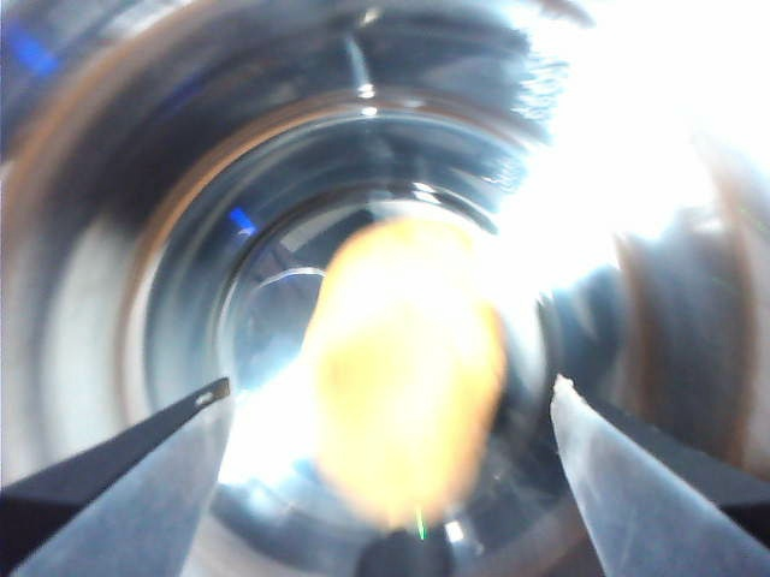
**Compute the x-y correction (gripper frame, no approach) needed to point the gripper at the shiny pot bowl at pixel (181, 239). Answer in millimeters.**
left: 71, up: 21

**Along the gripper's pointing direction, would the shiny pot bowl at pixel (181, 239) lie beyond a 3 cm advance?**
yep

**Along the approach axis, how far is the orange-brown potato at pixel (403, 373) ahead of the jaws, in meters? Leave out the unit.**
0.011

